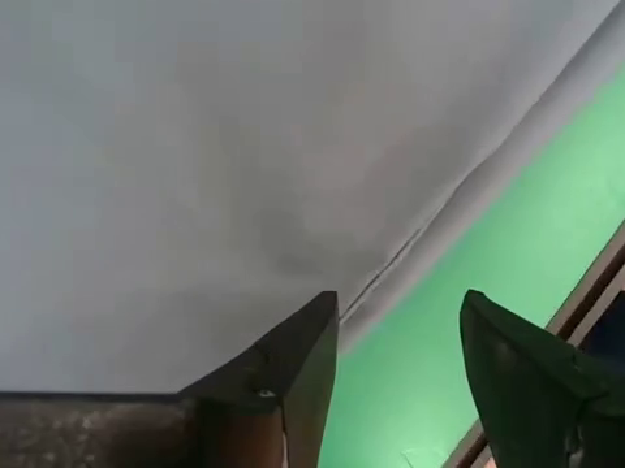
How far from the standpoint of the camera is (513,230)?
0.14 m

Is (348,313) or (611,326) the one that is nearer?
(348,313)

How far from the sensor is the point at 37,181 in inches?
4.61

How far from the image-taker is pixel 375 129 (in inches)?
4.83

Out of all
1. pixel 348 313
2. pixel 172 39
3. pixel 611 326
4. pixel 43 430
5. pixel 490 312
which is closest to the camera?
pixel 43 430

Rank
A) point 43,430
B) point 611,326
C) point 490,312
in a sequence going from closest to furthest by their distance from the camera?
point 43,430, point 490,312, point 611,326

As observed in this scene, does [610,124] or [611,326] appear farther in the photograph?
[611,326]

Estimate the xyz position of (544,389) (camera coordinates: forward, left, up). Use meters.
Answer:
(0.061, -0.036, -0.024)

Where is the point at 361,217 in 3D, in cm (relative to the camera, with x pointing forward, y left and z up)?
(13.1, -1.5, 0.5)

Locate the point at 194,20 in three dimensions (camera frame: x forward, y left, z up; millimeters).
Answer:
(109, 29, 54)

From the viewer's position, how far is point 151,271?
12.9cm

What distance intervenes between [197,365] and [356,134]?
3.54 inches

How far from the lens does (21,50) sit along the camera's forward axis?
0.351ft

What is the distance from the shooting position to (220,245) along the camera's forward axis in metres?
0.13

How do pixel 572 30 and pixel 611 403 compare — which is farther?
pixel 572 30

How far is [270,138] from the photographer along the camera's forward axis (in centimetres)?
12.0

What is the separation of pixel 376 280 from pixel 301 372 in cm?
7.6

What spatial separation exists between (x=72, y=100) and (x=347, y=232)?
0.08 metres

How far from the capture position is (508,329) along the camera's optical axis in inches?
3.06

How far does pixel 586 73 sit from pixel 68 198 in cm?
15.7

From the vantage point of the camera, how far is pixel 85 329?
13.2 centimetres

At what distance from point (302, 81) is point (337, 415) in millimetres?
116

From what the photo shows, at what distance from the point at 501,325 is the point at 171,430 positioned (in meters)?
0.07
